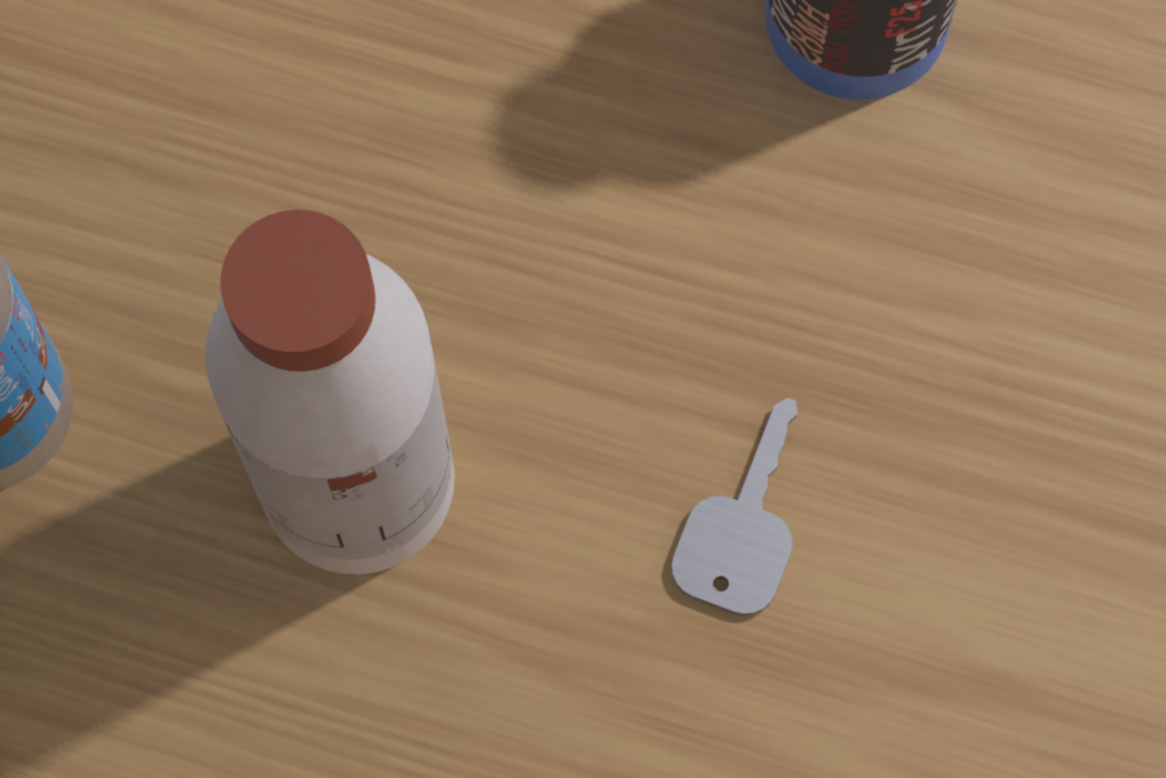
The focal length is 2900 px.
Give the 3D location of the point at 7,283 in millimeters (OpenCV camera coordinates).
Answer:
(-128, -23, 648)

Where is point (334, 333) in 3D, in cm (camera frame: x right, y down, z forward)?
(-4.9, -1.1, 57.4)

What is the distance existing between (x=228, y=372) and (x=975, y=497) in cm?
20.6

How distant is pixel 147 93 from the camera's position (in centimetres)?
75.1

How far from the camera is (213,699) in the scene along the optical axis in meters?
0.70

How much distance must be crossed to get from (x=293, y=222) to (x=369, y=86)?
0.18 m

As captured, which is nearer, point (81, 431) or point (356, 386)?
point (356, 386)

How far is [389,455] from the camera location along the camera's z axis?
0.63 meters

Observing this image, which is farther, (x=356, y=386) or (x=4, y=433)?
(x=4, y=433)

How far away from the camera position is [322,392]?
596mm

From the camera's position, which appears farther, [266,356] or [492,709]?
[492,709]

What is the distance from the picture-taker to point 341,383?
595 mm

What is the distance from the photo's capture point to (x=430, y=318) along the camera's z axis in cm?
73.2

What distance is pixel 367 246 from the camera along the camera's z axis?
738mm

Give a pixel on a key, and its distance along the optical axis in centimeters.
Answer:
(739, 536), 71.1 centimeters

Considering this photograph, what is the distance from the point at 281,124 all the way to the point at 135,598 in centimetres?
12.9

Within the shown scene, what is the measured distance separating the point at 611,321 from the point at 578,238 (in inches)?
0.93

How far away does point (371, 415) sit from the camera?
60.8 centimetres
